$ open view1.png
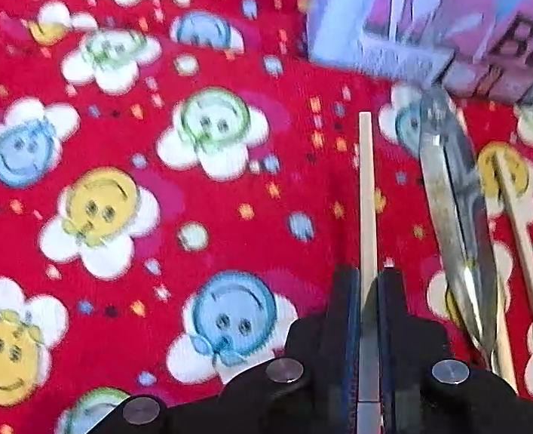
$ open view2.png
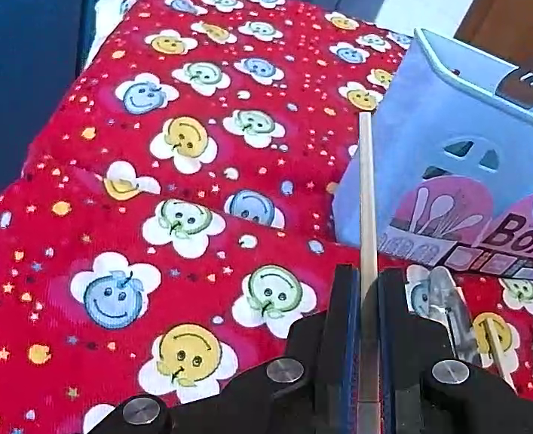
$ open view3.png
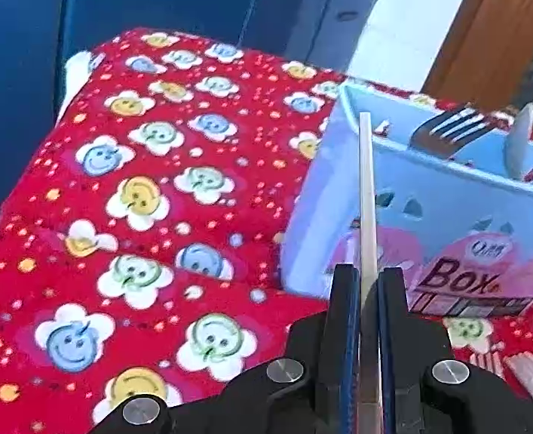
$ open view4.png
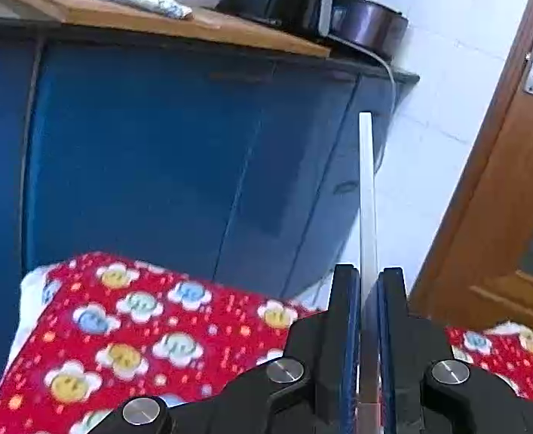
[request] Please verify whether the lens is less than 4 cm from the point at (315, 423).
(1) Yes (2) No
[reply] 2
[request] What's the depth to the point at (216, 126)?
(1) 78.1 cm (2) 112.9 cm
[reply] 1
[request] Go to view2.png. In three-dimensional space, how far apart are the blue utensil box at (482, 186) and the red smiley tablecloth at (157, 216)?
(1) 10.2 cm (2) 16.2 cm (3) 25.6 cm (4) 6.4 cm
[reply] 2
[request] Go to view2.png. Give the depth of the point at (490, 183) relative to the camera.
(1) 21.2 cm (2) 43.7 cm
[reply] 1
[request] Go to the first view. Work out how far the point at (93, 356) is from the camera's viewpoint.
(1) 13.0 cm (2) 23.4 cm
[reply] 1
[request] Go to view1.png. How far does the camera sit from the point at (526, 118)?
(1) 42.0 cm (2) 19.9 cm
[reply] 2
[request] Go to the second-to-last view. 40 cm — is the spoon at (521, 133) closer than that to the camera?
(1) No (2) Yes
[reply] 2
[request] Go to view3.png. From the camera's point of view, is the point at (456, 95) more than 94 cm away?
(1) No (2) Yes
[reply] 2
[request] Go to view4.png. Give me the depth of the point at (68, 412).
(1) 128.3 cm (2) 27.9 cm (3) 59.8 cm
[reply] 2
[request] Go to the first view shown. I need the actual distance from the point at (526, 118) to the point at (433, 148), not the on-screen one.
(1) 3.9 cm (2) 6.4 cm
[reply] 2
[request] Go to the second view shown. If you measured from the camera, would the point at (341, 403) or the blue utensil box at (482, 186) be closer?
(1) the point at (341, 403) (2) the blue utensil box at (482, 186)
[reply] 1
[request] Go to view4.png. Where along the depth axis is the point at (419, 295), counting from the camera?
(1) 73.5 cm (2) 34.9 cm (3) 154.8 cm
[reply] 3
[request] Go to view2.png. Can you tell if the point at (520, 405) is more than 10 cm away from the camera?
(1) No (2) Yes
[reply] 1
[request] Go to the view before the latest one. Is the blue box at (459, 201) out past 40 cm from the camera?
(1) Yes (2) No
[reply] 2
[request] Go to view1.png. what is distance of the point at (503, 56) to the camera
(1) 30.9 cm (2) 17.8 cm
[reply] 2
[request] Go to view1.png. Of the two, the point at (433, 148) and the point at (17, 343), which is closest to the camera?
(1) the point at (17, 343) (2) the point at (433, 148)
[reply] 1
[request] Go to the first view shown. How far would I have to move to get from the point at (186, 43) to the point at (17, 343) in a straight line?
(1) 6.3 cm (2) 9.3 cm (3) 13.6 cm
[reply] 3
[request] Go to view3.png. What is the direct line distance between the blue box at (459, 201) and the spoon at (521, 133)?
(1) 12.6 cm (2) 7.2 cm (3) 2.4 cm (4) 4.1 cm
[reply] 2
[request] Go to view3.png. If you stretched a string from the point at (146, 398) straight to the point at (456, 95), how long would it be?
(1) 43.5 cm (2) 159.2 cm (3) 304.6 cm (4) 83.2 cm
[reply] 2
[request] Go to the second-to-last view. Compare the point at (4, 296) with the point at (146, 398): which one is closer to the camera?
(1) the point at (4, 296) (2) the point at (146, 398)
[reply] 2
